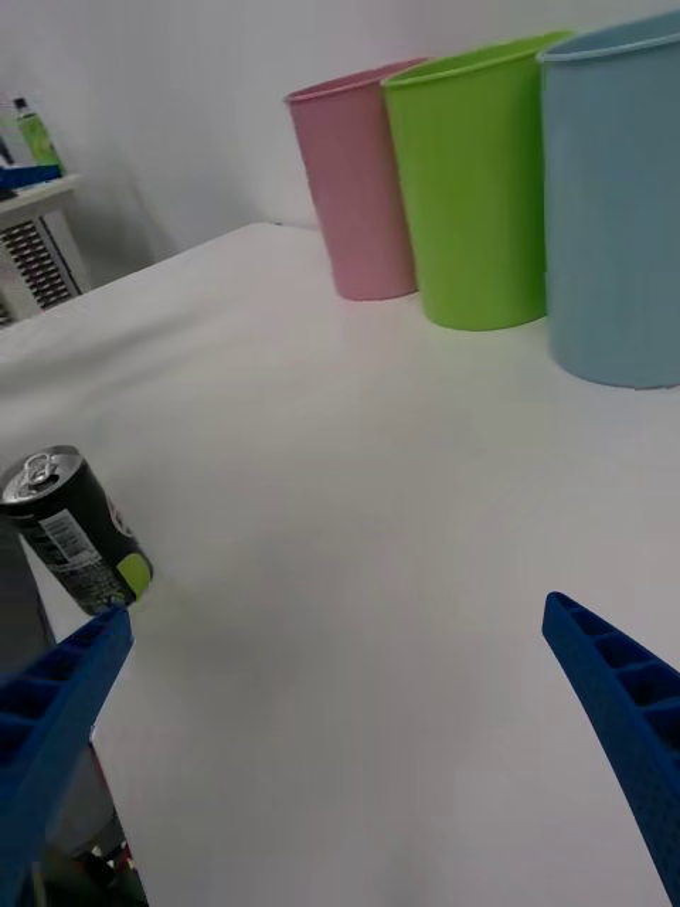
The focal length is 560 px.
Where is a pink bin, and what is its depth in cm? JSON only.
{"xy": [363, 179], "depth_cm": 58.5}
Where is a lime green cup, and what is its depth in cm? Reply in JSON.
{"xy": [475, 182], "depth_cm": 46.7}
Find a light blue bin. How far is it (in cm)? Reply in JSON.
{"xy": [618, 206], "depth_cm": 35.8}
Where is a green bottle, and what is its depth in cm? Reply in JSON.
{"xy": [34, 135], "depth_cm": 156.3}
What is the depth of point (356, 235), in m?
0.630
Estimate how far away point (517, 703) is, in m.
0.257
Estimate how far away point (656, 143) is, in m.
0.324
